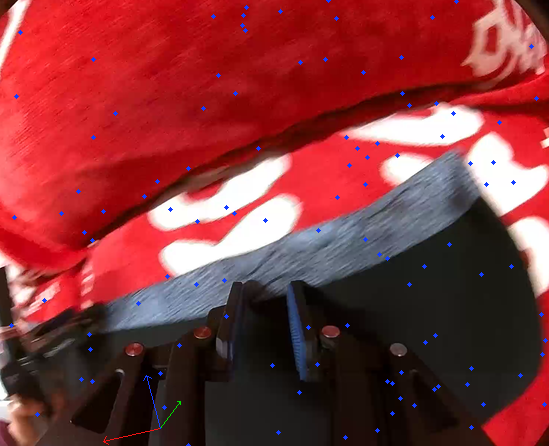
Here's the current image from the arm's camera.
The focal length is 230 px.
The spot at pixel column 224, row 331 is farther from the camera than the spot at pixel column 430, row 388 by 3.3 centimetres.
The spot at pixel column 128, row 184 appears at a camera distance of 18.8 centimetres.
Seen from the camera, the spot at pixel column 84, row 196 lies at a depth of 17.6 centimetres.
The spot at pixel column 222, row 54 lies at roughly 10.9 centimetres from the camera.
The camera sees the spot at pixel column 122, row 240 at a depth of 24.8 centimetres.
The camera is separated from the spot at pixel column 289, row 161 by 19.2 centimetres.
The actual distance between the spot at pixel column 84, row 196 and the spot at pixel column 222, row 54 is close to 19.3 centimetres.
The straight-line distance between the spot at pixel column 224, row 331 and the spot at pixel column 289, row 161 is 15.0 centimetres.
